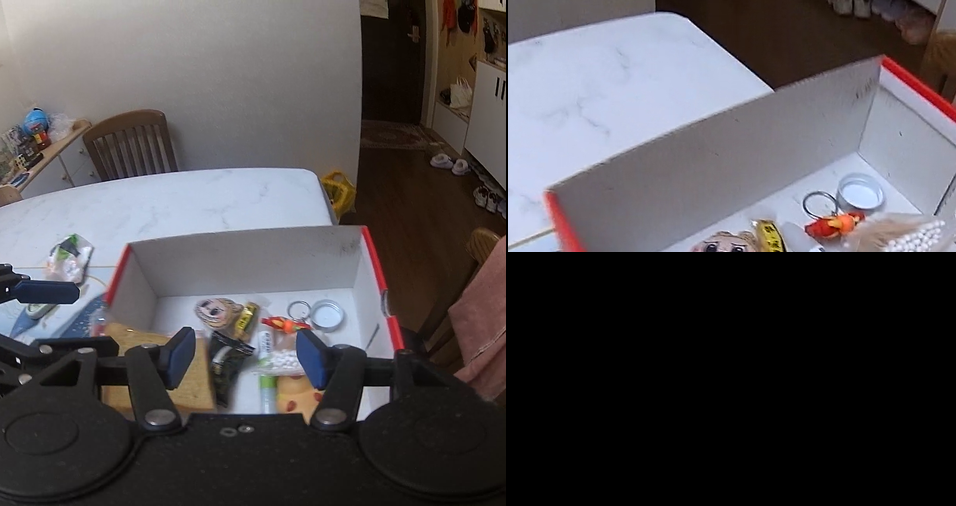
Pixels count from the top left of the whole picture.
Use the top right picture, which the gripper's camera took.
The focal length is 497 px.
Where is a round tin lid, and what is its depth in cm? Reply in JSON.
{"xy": [861, 192], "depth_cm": 42.1}
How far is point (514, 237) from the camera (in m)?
0.339
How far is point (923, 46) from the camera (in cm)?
213.1
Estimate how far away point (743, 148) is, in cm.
35.1
